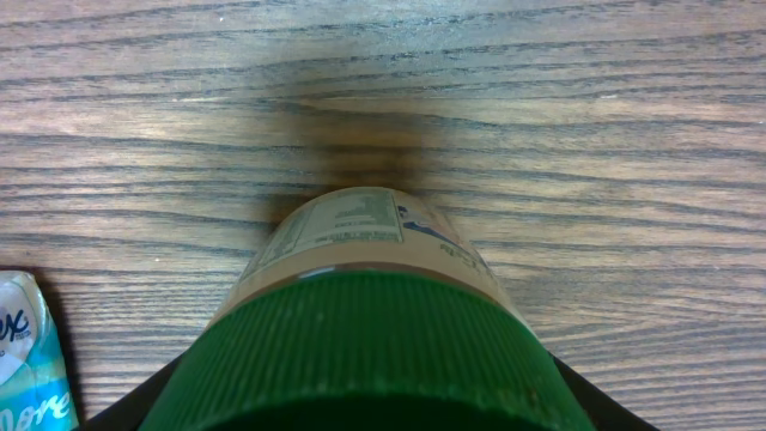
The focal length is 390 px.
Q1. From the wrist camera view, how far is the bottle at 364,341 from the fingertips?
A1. Approx. 4.6 centimetres

